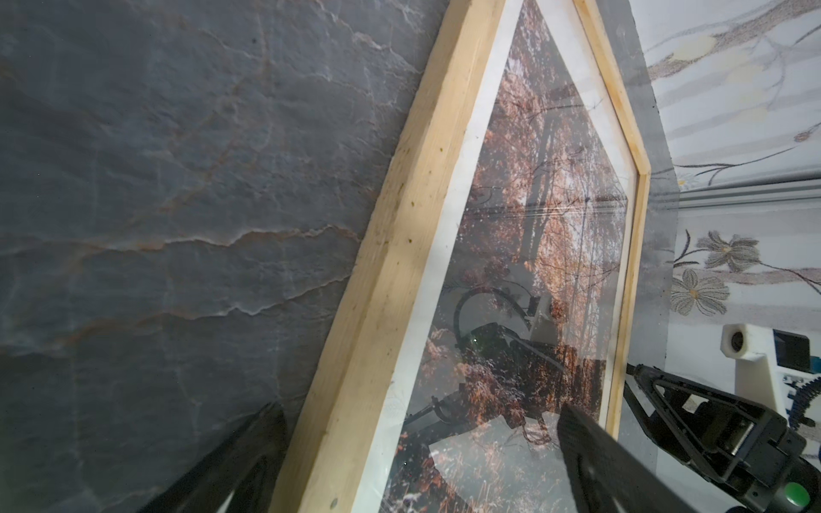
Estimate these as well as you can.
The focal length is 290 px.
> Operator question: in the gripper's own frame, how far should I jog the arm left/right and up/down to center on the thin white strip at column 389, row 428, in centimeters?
left by 1.2 cm, down by 2.4 cm
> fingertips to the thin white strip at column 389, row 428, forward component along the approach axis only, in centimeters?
1.3 cm
